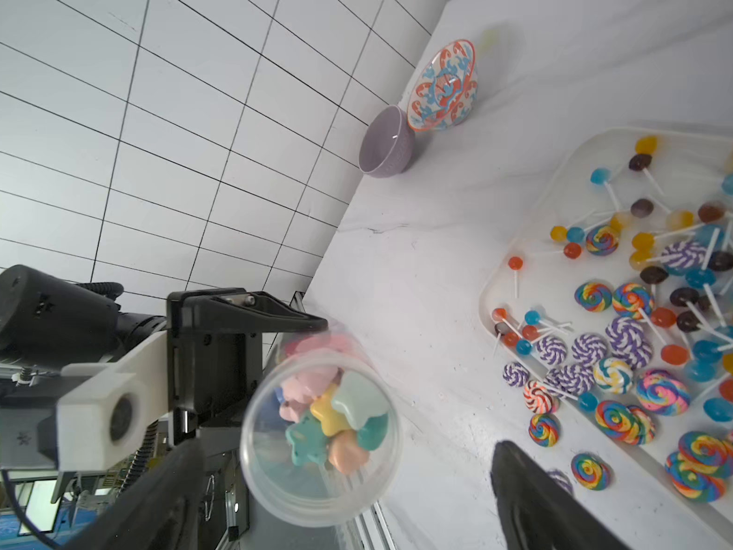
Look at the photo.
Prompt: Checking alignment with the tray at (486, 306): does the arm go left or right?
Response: For alignment with the tray at (486, 306), the direction of travel is right.

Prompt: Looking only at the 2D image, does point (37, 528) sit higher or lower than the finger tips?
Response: Point (37, 528) is lower in the 2D image.

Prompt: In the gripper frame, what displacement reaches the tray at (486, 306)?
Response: The TCP reaches the tray at (486, 306) after a tool-frame translation of 16.4 cm to the right, 10.6 cm down and 25.9 cm forward.

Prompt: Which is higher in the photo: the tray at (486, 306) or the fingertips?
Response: In the photo, the tray at (486, 306) appears higher than the fingertips.

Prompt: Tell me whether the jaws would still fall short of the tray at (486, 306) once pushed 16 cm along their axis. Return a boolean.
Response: true

